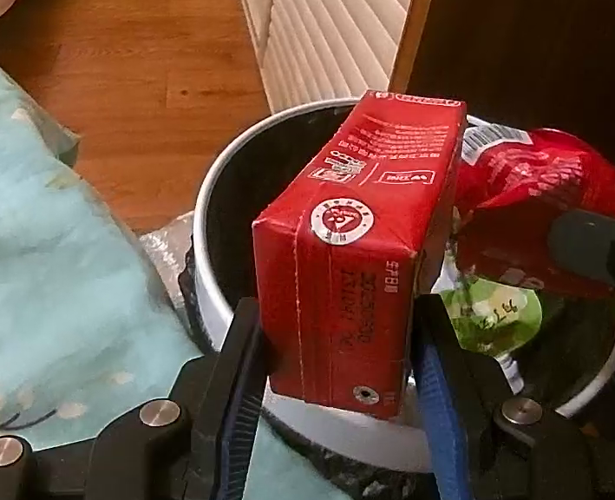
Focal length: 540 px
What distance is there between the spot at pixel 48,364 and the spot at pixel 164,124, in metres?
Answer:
approx 0.982 metres
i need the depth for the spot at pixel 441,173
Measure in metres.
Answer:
About 0.113 metres from the camera.
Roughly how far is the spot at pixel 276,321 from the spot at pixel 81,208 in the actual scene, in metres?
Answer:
Roughly 0.170 metres in a straight line.
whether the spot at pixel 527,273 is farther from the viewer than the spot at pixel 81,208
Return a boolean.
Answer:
false
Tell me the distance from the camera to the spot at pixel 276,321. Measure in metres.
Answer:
Looks like 0.106 metres.
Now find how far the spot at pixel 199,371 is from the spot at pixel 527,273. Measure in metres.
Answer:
I'd say 0.107 metres.
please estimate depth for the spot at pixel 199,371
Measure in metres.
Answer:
Maybe 0.096 metres.
